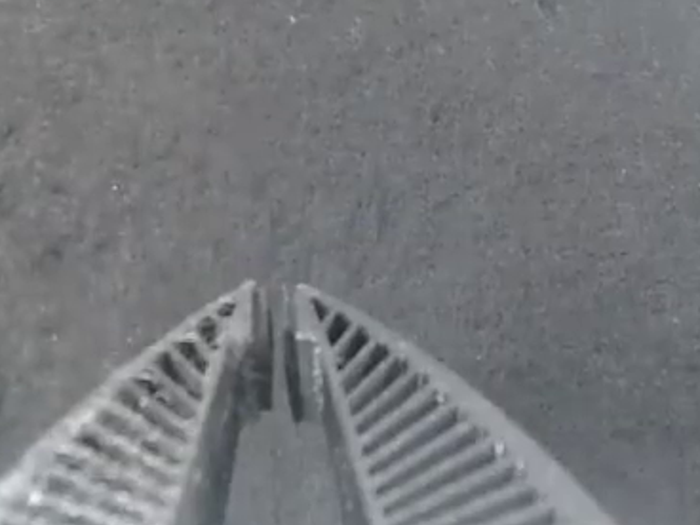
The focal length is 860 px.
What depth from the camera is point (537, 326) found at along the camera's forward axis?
8.19 inches

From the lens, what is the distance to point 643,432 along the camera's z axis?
0.197 meters

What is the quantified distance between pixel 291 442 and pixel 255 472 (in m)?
0.010

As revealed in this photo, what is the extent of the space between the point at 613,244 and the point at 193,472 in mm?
146

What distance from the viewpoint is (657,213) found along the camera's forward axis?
0.221 meters

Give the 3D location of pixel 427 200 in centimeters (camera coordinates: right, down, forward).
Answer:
(2.0, -1.6, 22.2)

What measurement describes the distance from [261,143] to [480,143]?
0.194ft

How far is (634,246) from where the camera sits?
217 millimetres

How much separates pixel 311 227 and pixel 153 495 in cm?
12.7

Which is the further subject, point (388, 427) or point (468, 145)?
point (468, 145)

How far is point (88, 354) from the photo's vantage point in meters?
0.205

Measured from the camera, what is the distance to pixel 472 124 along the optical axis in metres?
0.232

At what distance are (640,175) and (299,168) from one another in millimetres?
90

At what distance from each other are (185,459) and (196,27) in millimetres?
171

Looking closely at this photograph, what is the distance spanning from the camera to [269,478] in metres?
0.193

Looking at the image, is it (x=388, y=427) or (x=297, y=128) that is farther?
(x=297, y=128)

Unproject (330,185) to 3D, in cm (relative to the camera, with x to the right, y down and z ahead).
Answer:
(-0.5, -2.0, 22.4)

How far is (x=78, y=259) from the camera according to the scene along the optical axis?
21.5cm

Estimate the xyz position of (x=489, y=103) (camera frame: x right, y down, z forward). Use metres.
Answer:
(0.039, -0.044, 0.235)

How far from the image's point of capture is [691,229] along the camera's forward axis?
21.9 cm
